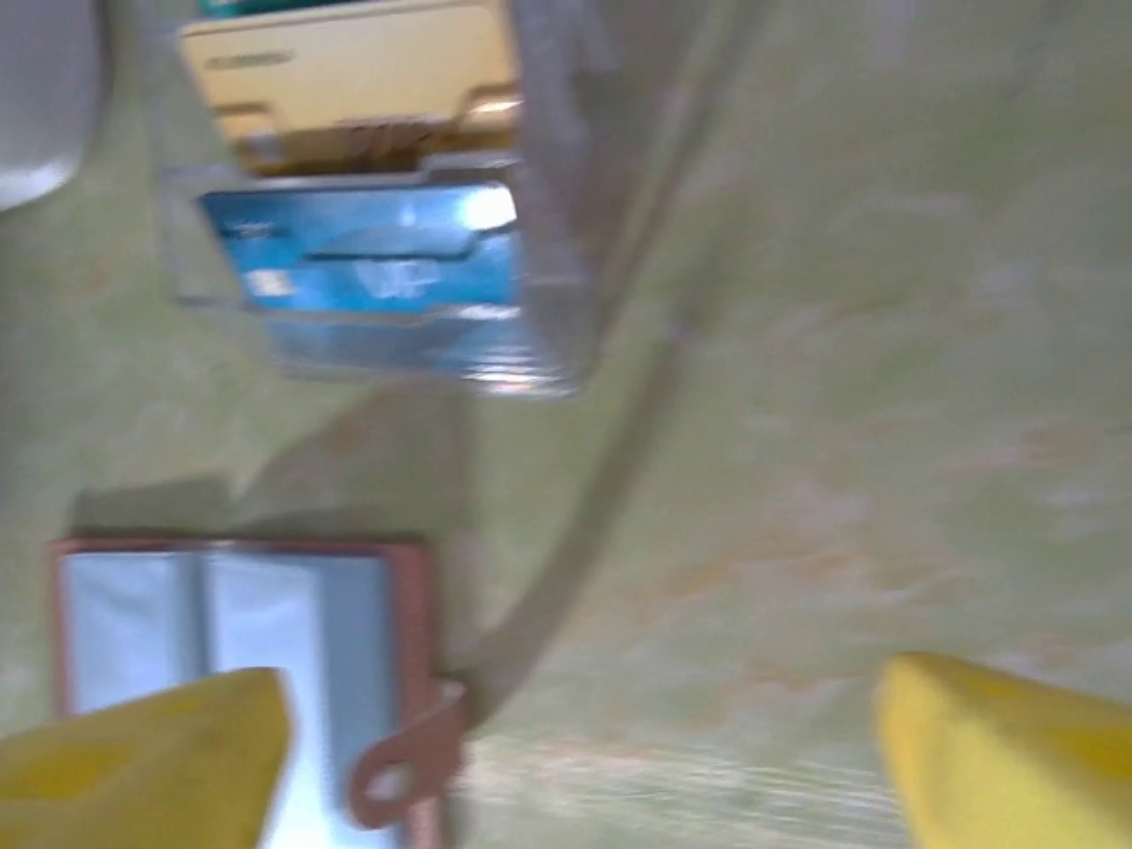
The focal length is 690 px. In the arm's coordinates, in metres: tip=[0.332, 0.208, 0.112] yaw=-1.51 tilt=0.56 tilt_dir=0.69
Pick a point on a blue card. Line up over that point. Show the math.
Blue card: at (363, 266)
Spot straight below the gripper: (710, 562)
Offset right in the image: about -0.081 m
Offset up in the image: about 0.081 m
Image right, in the arm's axes = (cos(yaw), sin(yaw)) = (cos(-1.51), sin(-1.51)) = (0.061, -0.998)
Image up, in the arm's axes = (-sin(yaw), cos(yaw)) = (0.998, 0.061)
Move = offset right * image right + offset up * image up = -0.081 * (0.061, -0.998) + 0.081 * (0.998, 0.061) = (0.076, 0.086) m
New position = tip + move = (0.332, 0.208) + (0.076, 0.086) = (0.408, 0.294) m
Distance to move = sqrt(0.076^2 + 0.086^2) = 0.115 m
Lined up already (within 0.02 m)? 0.115 >= 0.02, so no
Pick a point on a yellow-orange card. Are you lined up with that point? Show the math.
Yellow-orange card: at (356, 73)
Spot straight below the gripper: (710, 562)
Offset right in the image: about -0.069 m
Offset up in the image: about 0.121 m
Image right, in the arm's axes = (cos(yaw), sin(yaw)) = (cos(-1.51), sin(-1.51)) = (0.061, -0.998)
Image up, in the arm's axes = (-sin(yaw), cos(yaw)) = (0.998, 0.061)
Move = offset right * image right + offset up * image up = -0.069 * (0.061, -0.998) + 0.121 * (0.998, 0.061) = (0.117, 0.076) m
New position = tip + move = (0.332, 0.208) + (0.117, 0.076) = (0.449, 0.284) m
Distance to move = sqrt(0.117^2 + 0.076^2) = 0.140 m
Lined up (within 0.02 m)? 0.140 >= 0.02, so no
